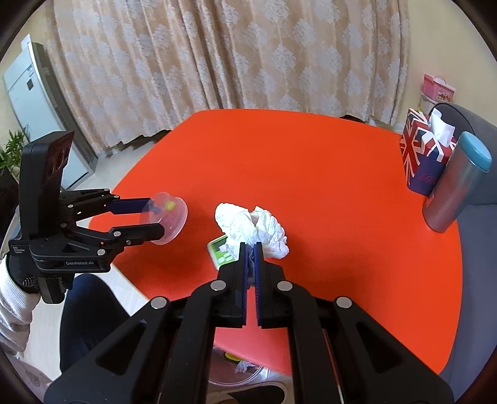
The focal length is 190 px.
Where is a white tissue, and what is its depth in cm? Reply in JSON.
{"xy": [242, 226], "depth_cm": 12.9}
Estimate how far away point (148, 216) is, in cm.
18.9
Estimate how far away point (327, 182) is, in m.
0.299
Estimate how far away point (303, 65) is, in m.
0.872
